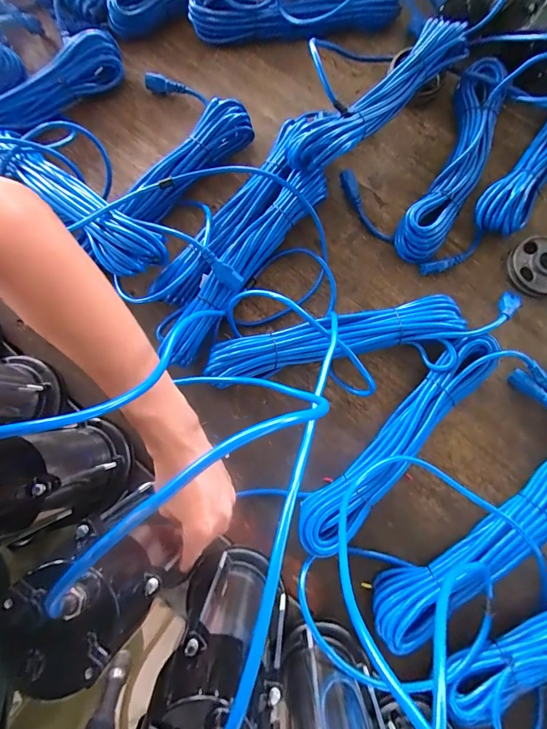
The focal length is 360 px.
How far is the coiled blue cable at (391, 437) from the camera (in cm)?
47.1
